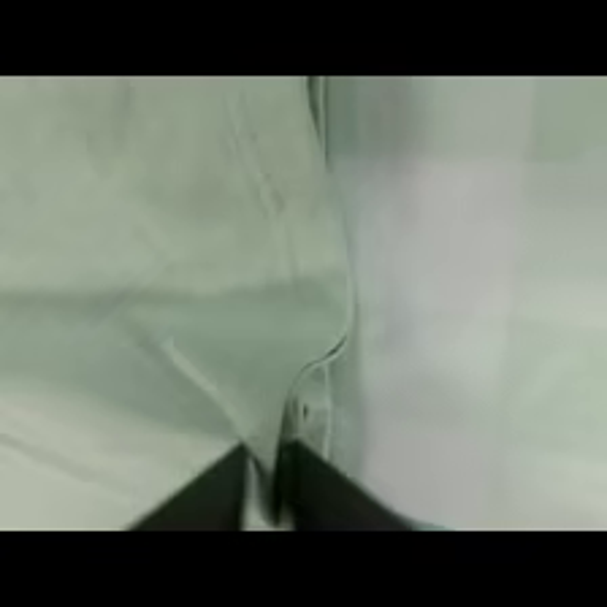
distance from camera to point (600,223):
14.8 centimetres
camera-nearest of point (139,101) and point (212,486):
Point (212,486)
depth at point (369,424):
21.2 centimetres
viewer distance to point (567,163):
14.4 centimetres
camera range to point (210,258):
20.7 centimetres
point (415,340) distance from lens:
18.6 centimetres
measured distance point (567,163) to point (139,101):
12.0 centimetres
